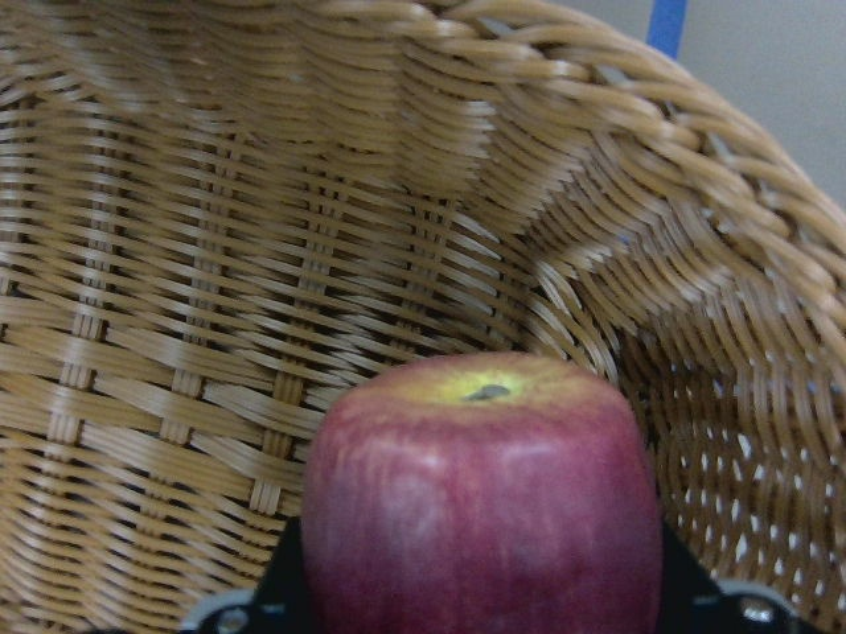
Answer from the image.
Euclidean distance to the apple at x=480, y=498 from fingertips: 2.1 in.
